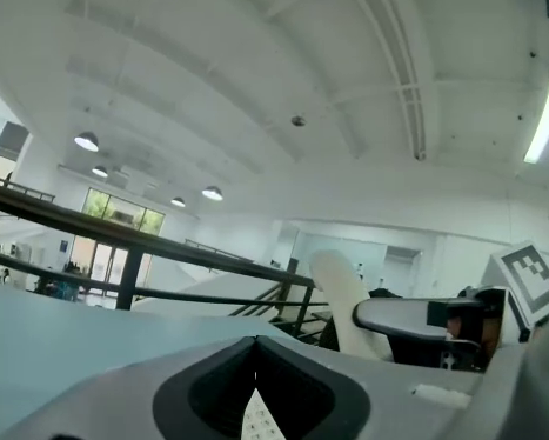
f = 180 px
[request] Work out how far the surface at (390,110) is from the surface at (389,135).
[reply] It's about 0.59 meters.
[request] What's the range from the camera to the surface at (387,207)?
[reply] It's about 2.92 meters away.
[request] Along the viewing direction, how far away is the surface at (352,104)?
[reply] About 2.60 meters.
